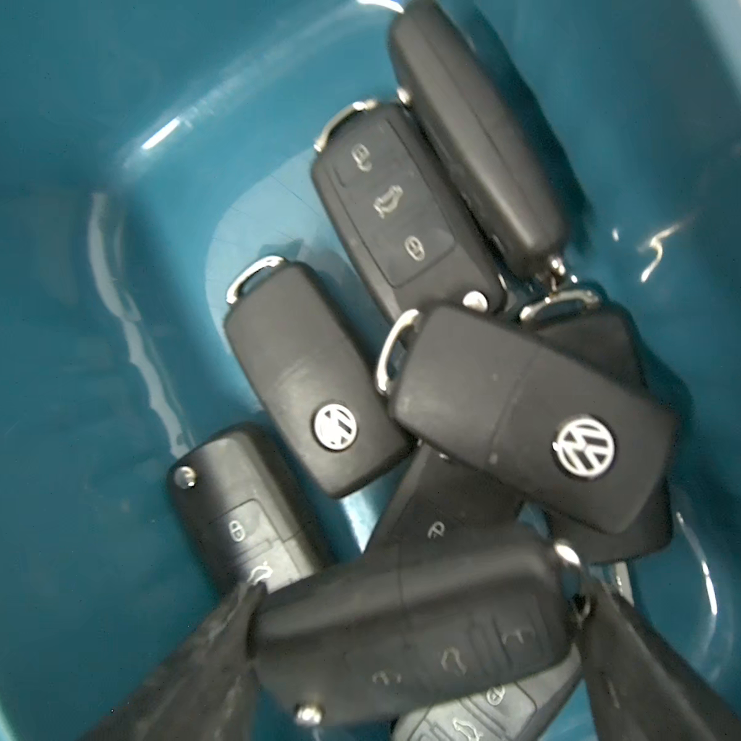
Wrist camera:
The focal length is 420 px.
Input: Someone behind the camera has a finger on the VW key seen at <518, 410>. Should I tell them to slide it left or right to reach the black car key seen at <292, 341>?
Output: Left
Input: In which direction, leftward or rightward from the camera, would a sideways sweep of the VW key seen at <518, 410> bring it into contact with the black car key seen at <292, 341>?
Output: Leftward
